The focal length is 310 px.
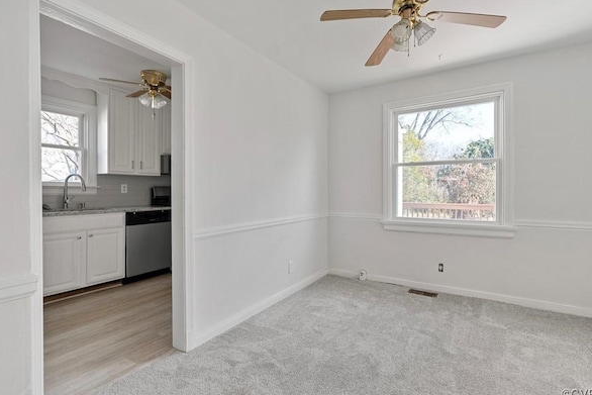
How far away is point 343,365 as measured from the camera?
80.5 inches

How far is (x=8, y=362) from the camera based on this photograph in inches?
54.9

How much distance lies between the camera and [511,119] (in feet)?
9.73

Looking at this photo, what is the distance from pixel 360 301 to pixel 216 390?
1756 mm

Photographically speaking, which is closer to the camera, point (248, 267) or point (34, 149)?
point (34, 149)

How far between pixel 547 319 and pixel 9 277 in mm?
3751

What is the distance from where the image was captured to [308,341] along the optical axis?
2347 mm

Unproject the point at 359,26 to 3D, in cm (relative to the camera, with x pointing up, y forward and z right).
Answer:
(135, 240, 50)

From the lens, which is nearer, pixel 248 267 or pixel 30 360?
pixel 30 360

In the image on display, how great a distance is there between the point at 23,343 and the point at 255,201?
179 centimetres

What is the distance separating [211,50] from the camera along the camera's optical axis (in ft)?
7.84

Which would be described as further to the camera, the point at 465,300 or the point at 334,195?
the point at 334,195

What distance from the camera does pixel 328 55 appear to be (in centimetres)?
291

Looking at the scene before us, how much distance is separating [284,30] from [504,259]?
2.99 meters

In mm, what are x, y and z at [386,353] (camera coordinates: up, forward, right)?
(-1087, 2180, 635)

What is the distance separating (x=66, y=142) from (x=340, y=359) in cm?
396

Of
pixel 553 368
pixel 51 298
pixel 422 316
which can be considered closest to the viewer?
pixel 553 368

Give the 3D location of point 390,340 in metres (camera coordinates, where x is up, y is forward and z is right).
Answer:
(-1.08, 2.35, 0.71)

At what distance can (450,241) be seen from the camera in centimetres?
335

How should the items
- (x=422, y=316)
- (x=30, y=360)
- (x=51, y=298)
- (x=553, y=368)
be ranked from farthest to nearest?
(x=51, y=298)
(x=422, y=316)
(x=553, y=368)
(x=30, y=360)

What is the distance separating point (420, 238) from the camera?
3.52m

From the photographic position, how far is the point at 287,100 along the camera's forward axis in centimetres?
331

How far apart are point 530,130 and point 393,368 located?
2526 millimetres
